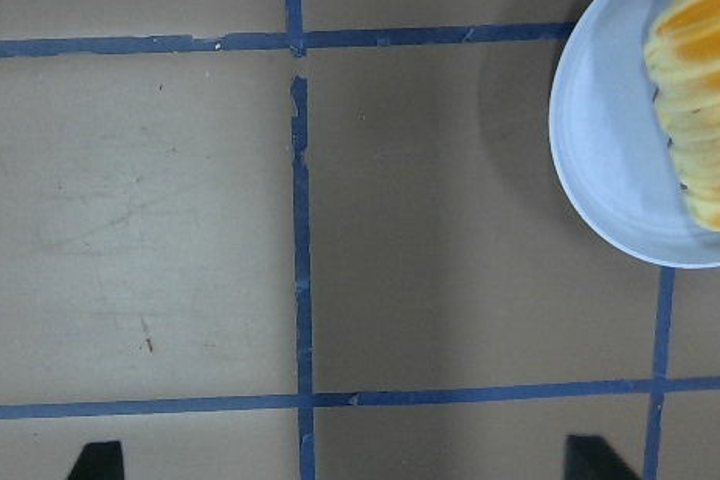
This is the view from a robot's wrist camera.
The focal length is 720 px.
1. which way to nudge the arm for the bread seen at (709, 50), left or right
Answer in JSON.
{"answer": "right"}
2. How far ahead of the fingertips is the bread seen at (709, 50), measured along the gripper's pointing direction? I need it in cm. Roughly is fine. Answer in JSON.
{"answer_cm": 25}
